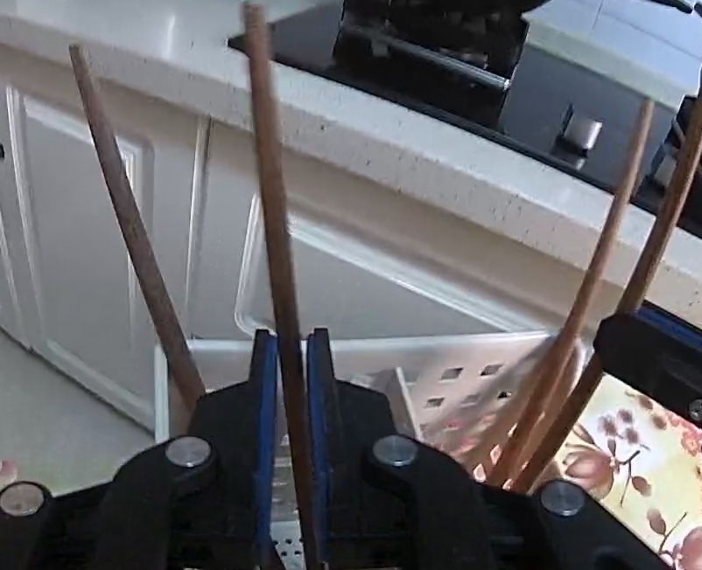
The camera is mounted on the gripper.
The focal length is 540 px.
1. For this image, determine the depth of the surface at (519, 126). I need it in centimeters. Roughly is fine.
About 47 cm.
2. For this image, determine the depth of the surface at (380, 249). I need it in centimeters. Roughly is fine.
About 50 cm.
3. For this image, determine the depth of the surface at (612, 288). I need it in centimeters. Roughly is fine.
About 41 cm.
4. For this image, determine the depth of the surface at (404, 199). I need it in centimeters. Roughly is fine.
About 44 cm.
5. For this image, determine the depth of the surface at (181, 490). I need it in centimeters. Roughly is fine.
About 7 cm.
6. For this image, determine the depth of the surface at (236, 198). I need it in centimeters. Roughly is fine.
About 51 cm.
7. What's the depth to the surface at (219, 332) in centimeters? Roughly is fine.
65 cm.
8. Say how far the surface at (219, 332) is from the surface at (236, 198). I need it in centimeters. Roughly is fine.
About 21 cm apart.
